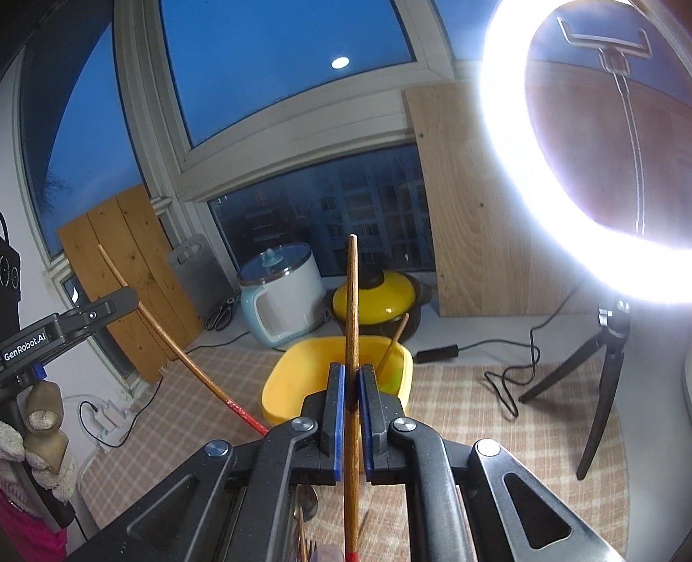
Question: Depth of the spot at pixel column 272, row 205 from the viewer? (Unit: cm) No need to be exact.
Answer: 65 centimeters

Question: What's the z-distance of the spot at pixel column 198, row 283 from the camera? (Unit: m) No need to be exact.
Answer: 0.70 meters

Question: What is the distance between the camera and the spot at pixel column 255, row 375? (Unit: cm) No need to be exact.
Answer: 48 centimeters

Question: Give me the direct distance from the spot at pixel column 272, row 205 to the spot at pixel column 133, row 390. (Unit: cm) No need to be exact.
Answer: 60 centimeters

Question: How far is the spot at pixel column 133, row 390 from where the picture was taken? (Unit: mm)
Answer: 502 millimeters

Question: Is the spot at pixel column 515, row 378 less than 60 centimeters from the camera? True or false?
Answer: true

